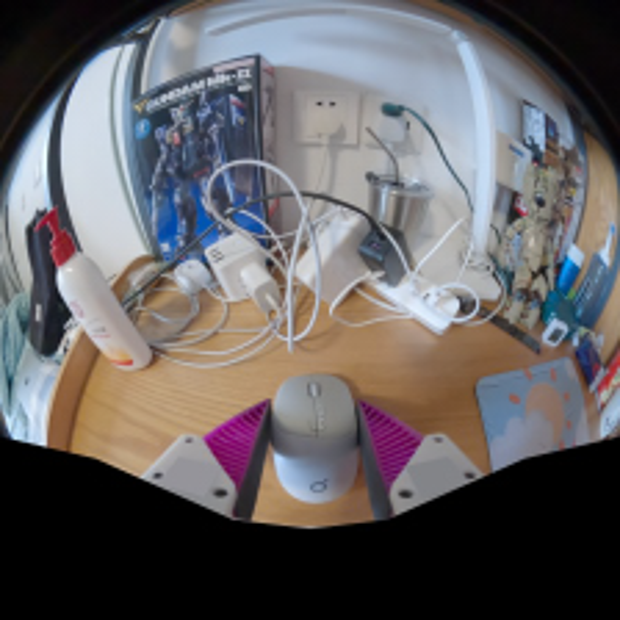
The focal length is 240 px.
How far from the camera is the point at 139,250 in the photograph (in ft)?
1.300

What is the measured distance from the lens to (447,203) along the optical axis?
0.320 metres

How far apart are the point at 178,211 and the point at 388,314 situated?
1.019ft

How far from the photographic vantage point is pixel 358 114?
0.789 feet

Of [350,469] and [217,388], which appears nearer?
[350,469]

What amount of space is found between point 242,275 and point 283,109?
0.239 m

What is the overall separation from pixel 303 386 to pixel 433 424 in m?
0.132

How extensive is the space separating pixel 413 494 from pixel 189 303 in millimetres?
318

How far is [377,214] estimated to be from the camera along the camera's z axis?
0.276 metres

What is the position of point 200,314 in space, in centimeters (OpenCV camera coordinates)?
(-13.8, 0.6, 28.3)

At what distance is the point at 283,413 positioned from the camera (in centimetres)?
13.4

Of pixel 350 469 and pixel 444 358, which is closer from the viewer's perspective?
pixel 350 469

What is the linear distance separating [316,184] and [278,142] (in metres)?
0.086

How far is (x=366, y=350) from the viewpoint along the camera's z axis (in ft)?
0.801

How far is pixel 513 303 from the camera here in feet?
0.823

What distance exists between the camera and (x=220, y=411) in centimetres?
19.7

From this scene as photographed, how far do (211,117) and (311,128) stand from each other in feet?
0.441

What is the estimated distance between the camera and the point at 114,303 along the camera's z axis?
0.556 ft

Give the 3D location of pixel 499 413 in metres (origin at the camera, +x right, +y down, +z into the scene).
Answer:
(0.196, 0.108, 0.172)

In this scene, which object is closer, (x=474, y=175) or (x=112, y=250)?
(x=474, y=175)

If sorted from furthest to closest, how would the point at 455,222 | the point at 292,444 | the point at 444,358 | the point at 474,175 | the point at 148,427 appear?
1. the point at 455,222
2. the point at 474,175
3. the point at 444,358
4. the point at 148,427
5. the point at 292,444

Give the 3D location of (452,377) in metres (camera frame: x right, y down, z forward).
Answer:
(0.148, 0.071, 0.213)

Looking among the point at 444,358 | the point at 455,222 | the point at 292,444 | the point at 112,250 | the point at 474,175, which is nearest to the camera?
the point at 292,444
